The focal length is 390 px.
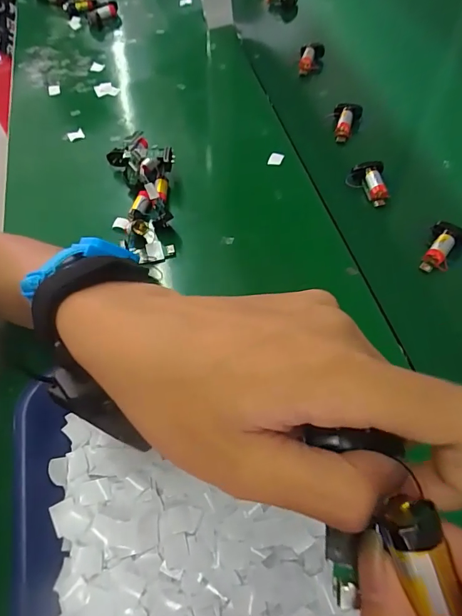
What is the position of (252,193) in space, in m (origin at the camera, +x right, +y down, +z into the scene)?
(0.025, -0.130, 0.447)

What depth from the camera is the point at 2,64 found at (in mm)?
1180

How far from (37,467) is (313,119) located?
81.0cm

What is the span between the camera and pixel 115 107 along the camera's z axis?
541mm

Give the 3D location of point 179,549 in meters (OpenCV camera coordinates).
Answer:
(-0.033, 0.157, 0.255)

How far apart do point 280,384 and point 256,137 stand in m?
0.44

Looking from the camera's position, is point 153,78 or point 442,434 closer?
point 442,434

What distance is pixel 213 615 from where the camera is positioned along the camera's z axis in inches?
9.31

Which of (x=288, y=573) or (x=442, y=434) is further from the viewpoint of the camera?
(x=288, y=573)

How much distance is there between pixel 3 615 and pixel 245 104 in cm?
55.5

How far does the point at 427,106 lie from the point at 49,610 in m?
1.00

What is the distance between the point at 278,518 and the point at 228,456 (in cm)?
17.0

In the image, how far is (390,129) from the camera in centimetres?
90.1

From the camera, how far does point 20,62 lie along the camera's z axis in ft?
1.99

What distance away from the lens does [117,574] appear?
247 mm

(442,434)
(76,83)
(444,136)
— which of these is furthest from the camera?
(444,136)

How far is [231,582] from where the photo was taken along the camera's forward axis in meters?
0.24

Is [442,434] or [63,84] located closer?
[442,434]

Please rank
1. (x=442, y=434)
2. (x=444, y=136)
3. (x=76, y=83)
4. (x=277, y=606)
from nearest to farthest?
(x=442, y=434), (x=277, y=606), (x=76, y=83), (x=444, y=136)

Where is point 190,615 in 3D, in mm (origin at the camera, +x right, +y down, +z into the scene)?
(-24, 186, 238)

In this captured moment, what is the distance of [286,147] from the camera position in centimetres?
46.4

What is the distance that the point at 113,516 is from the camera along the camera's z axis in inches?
10.41

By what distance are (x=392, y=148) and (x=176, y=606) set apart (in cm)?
96.9
